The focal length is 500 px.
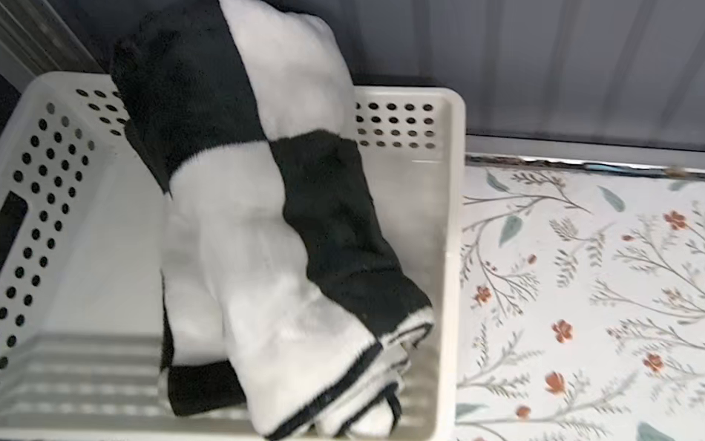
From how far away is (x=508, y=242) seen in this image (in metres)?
0.409

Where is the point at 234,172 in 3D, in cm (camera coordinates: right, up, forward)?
(-6.0, 2.4, 29.7)

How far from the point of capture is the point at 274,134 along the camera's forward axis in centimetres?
31.2

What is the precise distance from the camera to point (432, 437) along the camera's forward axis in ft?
0.929

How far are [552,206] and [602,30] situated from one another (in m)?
0.141

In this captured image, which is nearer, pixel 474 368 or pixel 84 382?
pixel 474 368

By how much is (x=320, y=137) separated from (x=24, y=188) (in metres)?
0.247

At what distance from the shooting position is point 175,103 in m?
0.316

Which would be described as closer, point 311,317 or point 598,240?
point 311,317

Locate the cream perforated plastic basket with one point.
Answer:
(66, 428)

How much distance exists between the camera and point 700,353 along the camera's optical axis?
13.18 inches

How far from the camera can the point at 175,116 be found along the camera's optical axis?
315 mm

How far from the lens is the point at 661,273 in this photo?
0.368m

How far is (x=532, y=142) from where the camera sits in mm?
452

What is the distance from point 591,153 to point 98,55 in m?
0.439

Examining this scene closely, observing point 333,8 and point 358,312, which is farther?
point 333,8

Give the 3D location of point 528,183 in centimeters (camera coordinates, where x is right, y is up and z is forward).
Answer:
(16.0, 3.2, 43.0)

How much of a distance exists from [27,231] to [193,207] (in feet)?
0.672

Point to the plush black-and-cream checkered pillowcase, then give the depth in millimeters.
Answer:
[260, 229], 292 millimeters
